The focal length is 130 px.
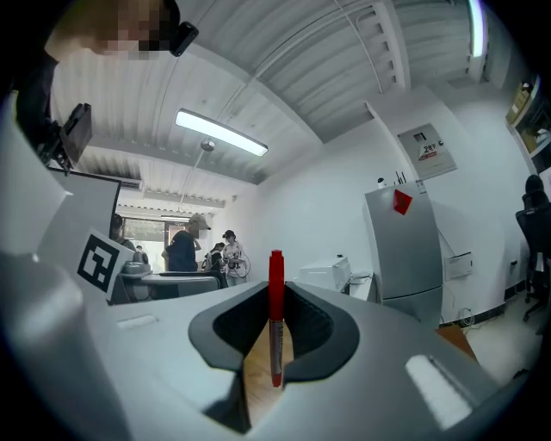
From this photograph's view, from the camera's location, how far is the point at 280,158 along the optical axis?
7.854 feet

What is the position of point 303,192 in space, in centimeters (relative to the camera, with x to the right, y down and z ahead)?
(43.3, -43.3, 203.7)

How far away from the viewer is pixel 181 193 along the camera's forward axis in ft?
10.350

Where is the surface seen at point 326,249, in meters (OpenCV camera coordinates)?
(0.681, 0.405, 1.677)

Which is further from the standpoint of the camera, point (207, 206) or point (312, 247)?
point (207, 206)

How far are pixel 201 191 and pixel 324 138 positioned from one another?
3.232 metres

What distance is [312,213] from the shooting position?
6.210 feet

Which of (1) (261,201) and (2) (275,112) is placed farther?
(1) (261,201)

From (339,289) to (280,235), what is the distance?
1.541 m

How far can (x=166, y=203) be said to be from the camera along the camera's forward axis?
358.3 cm

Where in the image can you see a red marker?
[275,318]

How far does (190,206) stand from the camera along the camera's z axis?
4.105 m

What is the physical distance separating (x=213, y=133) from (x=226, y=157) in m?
1.022

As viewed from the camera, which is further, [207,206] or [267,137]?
[207,206]

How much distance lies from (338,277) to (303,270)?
0.940 feet

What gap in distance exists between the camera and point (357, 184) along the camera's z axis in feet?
4.757

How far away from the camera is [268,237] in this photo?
2.537 metres

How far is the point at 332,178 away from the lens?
1694mm
